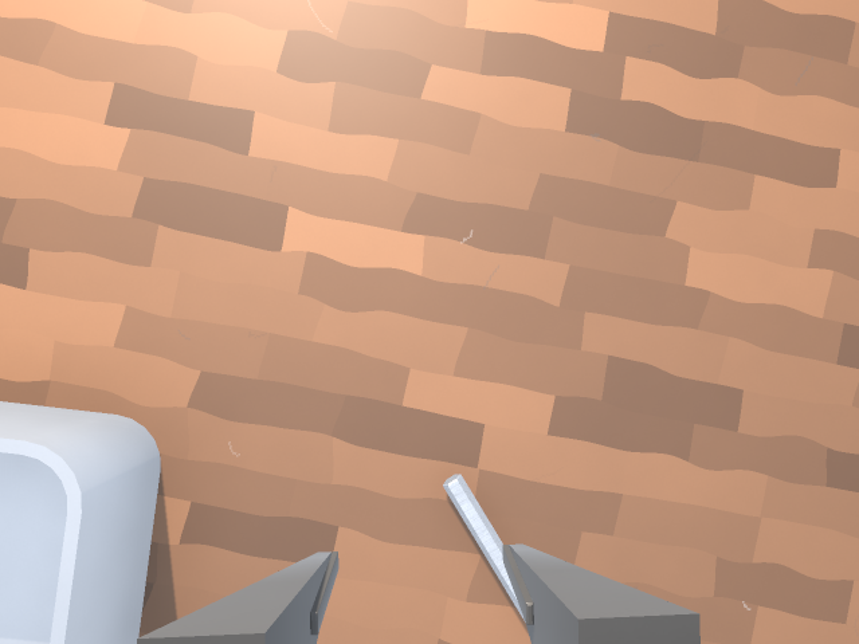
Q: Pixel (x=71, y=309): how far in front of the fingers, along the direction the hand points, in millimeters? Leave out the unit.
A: 41
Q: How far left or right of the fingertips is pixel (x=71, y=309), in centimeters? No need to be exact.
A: left 13
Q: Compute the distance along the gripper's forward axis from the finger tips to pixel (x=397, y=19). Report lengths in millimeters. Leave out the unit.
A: 41
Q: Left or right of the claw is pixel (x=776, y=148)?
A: right
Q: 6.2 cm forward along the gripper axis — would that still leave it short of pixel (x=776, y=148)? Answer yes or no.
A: No.
